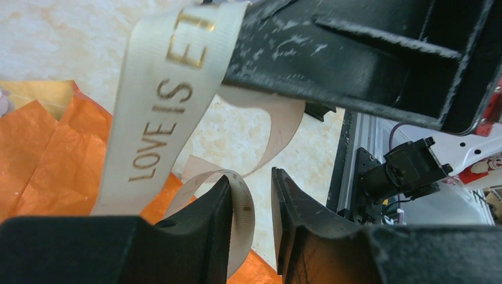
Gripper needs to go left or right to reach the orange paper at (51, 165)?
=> Easy: left.
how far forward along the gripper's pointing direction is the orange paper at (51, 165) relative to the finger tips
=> Approximately 4 cm.
